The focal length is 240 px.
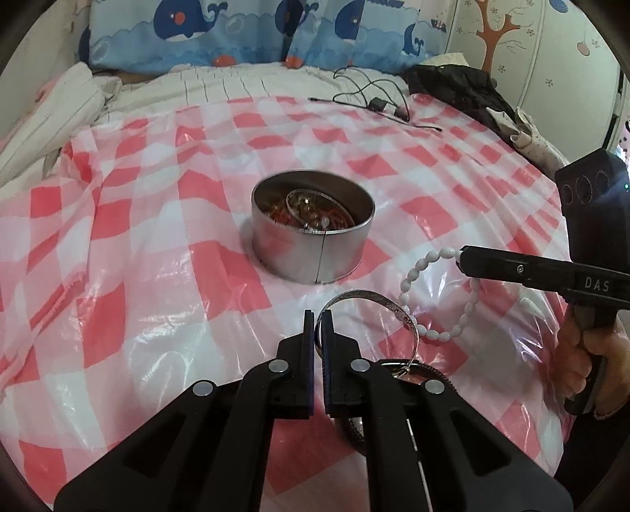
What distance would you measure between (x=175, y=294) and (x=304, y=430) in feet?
0.365

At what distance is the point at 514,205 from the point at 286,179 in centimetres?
36.0

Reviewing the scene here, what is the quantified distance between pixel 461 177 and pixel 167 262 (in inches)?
15.94

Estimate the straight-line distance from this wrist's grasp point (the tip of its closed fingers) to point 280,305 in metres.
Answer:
0.040

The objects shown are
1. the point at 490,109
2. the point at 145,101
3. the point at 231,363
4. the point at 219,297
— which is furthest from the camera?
the point at 490,109

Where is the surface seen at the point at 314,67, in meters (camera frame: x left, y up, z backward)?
(-0.002, 0.713, -0.712)

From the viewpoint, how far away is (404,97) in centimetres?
68.1

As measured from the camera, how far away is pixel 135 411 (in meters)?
0.086

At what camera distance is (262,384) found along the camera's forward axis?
70 millimetres

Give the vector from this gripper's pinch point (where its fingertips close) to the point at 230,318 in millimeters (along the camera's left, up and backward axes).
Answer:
(51, -4, -10)

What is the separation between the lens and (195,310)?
13.4 centimetres

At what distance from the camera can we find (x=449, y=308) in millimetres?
179

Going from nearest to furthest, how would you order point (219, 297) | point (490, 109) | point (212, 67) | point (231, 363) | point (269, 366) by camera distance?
point (269, 366) < point (231, 363) < point (219, 297) < point (490, 109) < point (212, 67)

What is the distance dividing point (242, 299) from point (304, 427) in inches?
3.55

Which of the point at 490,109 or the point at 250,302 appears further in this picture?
the point at 490,109

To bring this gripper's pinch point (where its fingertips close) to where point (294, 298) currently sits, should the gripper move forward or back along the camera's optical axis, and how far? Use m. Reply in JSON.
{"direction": "forward", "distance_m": 0.040}

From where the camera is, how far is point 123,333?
111 mm

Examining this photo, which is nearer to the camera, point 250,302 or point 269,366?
point 269,366

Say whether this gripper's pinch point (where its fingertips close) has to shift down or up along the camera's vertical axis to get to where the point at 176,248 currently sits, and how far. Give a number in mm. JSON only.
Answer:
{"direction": "up", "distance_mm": 40}

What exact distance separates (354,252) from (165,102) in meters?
0.656

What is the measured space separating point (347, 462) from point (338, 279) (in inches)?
5.23

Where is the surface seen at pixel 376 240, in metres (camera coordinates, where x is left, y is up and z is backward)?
(-0.059, 0.016, -0.223)

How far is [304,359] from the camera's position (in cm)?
8.5

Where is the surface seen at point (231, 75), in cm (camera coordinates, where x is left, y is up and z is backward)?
(25.8, 56.9, -57.5)

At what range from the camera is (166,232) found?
0.157 m

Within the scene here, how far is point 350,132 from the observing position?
0.392 meters

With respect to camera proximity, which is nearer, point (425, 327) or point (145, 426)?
point (145, 426)
